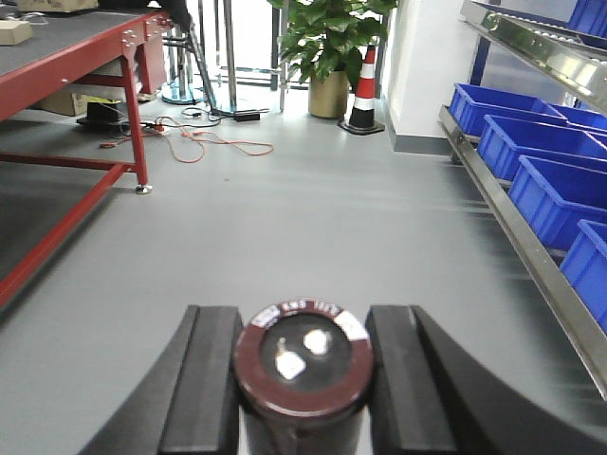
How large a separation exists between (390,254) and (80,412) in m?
1.204

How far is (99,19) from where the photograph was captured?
1.944m

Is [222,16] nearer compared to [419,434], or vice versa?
[419,434]

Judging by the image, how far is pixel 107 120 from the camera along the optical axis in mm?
2699

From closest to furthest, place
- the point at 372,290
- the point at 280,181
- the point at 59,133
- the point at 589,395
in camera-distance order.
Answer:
the point at 589,395, the point at 372,290, the point at 280,181, the point at 59,133

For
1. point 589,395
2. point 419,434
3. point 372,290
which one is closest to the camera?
point 419,434

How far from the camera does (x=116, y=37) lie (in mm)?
1805

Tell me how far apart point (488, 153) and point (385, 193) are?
0.537 m

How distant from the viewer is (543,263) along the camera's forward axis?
1408 mm

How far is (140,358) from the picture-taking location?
142.7 cm

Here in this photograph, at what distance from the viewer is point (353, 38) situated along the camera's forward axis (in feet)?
8.871

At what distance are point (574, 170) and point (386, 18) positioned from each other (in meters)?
1.796

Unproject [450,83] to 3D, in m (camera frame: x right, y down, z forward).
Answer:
(0.774, -0.671, 2.467)

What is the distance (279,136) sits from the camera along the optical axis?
2.829 m

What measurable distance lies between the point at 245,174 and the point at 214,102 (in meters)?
0.818

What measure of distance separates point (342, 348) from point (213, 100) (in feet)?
9.910

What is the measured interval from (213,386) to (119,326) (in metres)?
1.589

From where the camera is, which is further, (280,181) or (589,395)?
(280,181)

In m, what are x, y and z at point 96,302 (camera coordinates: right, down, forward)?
(-0.709, 0.314, 1.614)

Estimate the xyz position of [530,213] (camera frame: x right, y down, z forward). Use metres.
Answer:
(0.747, 0.007, 1.549)

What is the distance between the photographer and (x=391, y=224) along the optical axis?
6.856 feet

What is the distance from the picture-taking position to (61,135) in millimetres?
2691

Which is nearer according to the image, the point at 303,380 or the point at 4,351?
the point at 303,380
